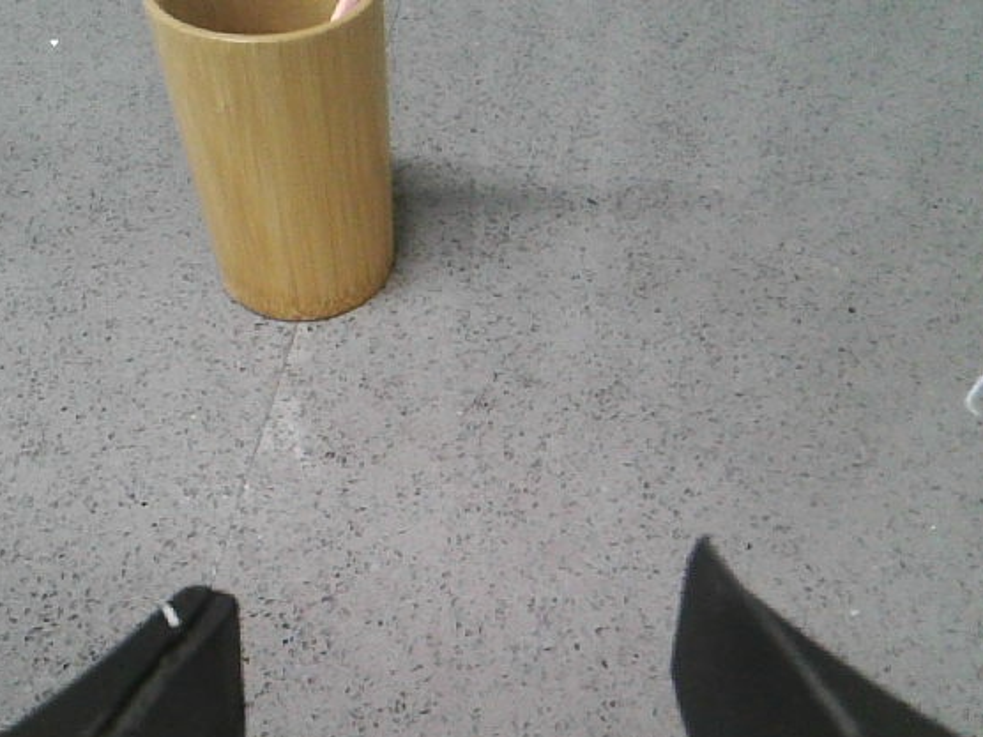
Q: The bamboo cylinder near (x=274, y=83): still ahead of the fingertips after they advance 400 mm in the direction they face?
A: No
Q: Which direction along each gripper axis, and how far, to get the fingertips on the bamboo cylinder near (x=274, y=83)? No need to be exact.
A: Left by 6 cm, up by 7 cm, forward by 20 cm
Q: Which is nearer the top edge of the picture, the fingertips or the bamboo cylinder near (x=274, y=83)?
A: The bamboo cylinder near (x=274, y=83)
